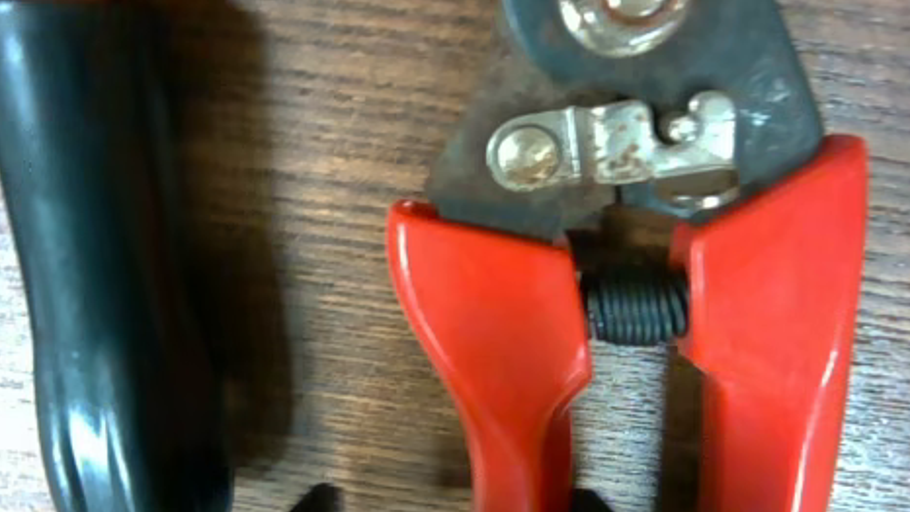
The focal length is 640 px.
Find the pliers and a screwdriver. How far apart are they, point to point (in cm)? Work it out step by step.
Pliers: at (643, 110), depth ≈ 6.3 cm
Screwdriver: at (139, 479), depth ≈ 7.3 cm
Gap across the image ≈ 6.8 cm
Depth gap = 7.3 - 6.3 = 1.0 cm
Distance = sqrt(gap across the image^2 + depth gap^2) = sqrt(6.8^2 + 1.0^2) = 6.9 cm
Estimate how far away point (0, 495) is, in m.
0.10
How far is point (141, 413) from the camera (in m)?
0.07
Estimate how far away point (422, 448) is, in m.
0.10
